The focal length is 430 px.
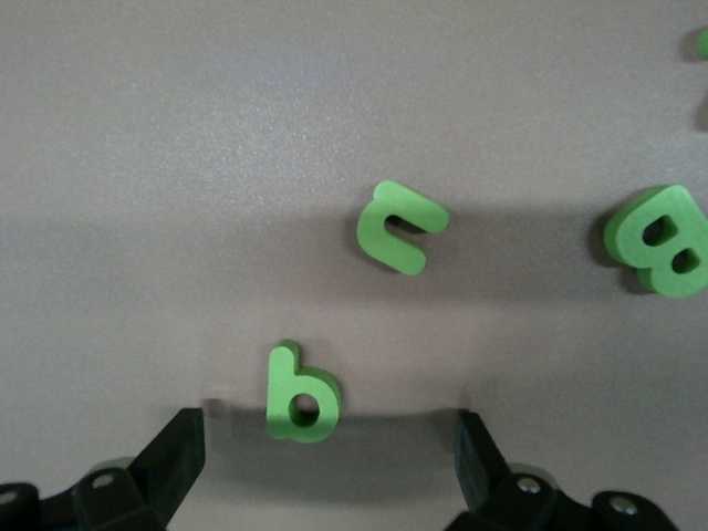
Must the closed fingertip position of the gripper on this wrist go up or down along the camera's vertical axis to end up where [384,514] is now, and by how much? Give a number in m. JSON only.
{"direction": "down", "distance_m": 0.025}

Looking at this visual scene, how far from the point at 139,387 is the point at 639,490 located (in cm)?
17.6

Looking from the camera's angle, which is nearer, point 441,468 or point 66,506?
point 66,506

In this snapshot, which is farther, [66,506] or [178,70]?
[178,70]

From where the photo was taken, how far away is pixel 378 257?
133 millimetres

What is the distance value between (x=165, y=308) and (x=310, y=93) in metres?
0.087

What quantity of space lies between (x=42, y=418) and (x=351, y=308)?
12.2cm

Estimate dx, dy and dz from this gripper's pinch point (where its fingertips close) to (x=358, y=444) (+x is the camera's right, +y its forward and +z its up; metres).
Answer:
(0.011, -0.016, 0.002)

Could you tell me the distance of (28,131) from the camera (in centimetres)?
14.2

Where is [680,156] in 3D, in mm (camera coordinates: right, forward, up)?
(98, 128, 34)

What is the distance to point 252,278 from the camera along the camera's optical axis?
143 mm

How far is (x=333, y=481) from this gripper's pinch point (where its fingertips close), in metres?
0.018

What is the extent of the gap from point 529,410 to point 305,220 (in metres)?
0.097

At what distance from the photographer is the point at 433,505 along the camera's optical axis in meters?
0.149

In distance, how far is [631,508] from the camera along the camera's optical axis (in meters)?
0.093

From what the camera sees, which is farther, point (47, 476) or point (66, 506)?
point (47, 476)

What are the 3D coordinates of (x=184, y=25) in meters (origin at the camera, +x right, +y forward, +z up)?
(-0.055, 0.134, 0.077)

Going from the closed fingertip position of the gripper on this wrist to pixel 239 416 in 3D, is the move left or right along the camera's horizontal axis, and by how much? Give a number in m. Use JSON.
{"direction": "left", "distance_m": 0.031}

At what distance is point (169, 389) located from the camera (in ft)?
0.496

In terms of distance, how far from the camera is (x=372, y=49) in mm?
131

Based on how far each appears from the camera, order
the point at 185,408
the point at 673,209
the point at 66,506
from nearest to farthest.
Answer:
the point at 66,506 → the point at 673,209 → the point at 185,408

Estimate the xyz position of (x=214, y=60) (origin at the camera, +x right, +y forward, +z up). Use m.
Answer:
(-0.045, 0.134, 0.066)

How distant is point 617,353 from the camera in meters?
0.138

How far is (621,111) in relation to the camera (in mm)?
128

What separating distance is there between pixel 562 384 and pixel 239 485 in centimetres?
11.8

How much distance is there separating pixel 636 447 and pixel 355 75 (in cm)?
15.2

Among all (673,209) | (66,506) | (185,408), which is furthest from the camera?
(185,408)
